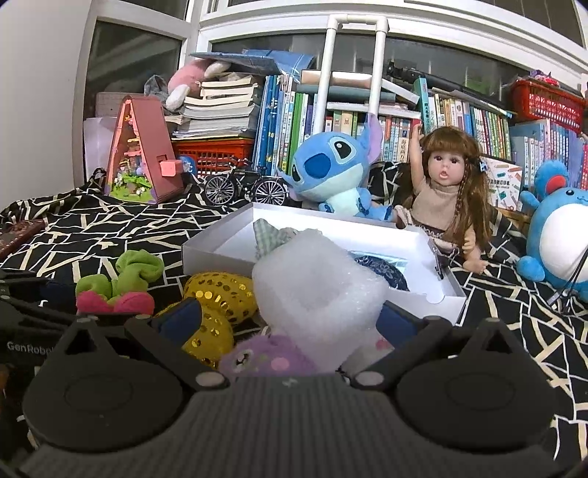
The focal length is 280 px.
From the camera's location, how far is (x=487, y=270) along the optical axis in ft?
1.203

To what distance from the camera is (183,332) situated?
0.113m

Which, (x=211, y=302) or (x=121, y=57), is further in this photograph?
(x=121, y=57)

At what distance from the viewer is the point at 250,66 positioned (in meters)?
0.541

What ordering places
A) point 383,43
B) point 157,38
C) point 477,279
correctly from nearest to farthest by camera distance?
point 477,279 < point 383,43 < point 157,38

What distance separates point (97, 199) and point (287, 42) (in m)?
0.715

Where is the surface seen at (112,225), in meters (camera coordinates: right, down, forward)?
(-0.307, -0.016, 0.401)

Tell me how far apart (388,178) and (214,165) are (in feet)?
1.304

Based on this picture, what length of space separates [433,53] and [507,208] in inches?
20.91

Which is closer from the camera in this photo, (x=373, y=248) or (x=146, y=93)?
(x=373, y=248)

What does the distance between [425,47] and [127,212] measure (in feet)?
3.037

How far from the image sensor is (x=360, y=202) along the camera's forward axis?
0.458 metres

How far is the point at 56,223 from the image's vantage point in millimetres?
381

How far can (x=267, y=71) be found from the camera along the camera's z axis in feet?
1.781

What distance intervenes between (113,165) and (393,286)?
2.095 feet

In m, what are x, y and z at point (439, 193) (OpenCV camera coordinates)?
(0.256, -0.072, 0.419)

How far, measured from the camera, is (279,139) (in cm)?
58.1

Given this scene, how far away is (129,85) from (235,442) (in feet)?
2.951

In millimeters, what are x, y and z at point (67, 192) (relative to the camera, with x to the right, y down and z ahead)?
(-558, -106, 508)

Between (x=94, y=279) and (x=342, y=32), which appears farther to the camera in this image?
(x=342, y=32)

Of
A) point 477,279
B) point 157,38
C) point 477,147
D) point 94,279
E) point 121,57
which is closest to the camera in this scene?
point 94,279

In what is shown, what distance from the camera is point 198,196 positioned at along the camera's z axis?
620mm

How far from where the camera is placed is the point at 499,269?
370mm
